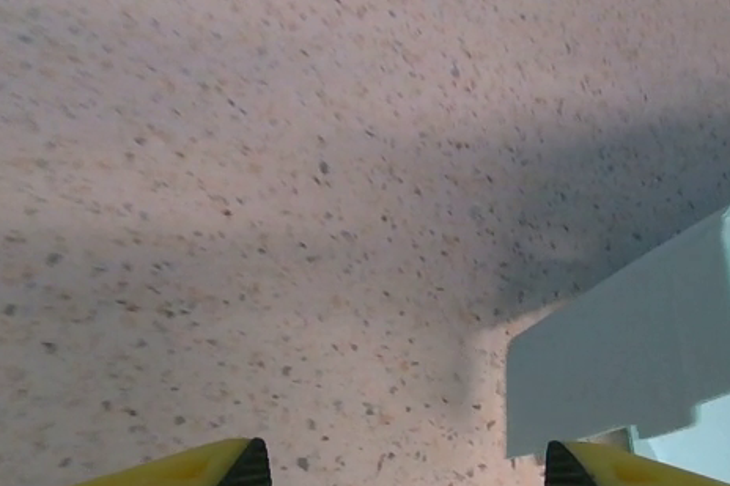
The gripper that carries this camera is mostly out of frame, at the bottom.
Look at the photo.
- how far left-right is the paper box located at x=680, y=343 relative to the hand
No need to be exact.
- From here, 3in right.
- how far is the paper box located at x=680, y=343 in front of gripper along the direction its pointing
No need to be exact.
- Around 2in forward.
